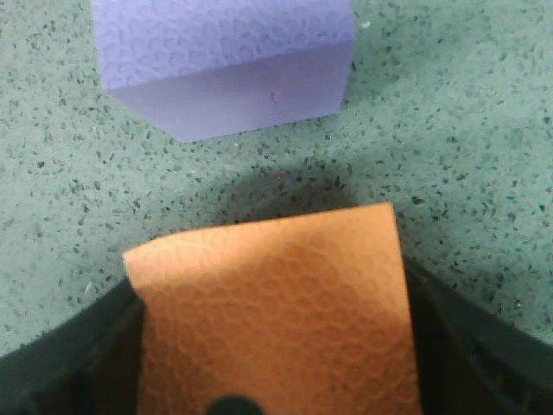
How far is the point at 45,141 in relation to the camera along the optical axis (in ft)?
0.534

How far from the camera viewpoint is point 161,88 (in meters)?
0.103

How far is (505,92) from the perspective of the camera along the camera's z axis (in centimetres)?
14.8

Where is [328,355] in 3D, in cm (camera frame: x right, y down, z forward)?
(1.0, 3.4, 8.6)

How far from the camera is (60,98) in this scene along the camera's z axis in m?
0.164

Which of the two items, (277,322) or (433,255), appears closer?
(277,322)

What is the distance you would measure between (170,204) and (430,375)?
0.103 metres

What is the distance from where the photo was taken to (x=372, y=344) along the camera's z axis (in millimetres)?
87

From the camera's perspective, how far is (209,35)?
98 millimetres

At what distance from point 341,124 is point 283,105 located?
30 mm

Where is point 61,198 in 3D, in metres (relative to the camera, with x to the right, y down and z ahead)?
(-0.081, 0.004, 0.160)

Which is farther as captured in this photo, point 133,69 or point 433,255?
point 433,255

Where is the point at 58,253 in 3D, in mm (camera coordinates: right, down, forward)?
(-81, 24, 158)

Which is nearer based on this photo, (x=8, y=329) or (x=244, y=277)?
(x=244, y=277)

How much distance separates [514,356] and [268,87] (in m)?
0.081

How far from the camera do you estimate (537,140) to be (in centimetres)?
14.5

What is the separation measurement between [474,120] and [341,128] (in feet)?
0.149

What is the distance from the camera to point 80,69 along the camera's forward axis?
16.5 centimetres

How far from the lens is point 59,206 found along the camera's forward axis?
0.524 ft

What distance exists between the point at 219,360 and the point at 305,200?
74mm

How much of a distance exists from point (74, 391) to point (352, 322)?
0.170ft
